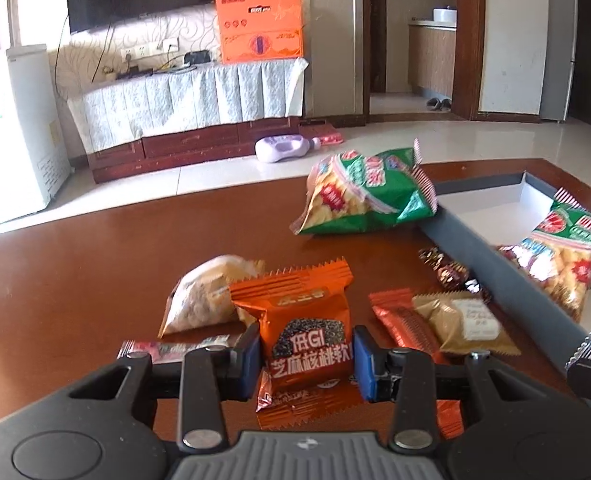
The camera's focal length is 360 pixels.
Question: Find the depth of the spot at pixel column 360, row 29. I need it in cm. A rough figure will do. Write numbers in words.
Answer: one hundred ninety-seven centimetres

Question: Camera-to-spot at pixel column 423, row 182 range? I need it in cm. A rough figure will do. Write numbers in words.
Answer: thirty-three centimetres

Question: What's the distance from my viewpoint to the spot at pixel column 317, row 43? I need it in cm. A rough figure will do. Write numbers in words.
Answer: one hundred ninety-eight centimetres

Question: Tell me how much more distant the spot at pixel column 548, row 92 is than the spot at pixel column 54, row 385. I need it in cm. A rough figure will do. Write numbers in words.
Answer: two hundred thirty-four centimetres

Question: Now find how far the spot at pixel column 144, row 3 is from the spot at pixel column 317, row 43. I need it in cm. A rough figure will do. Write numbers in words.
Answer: one hundred eight centimetres

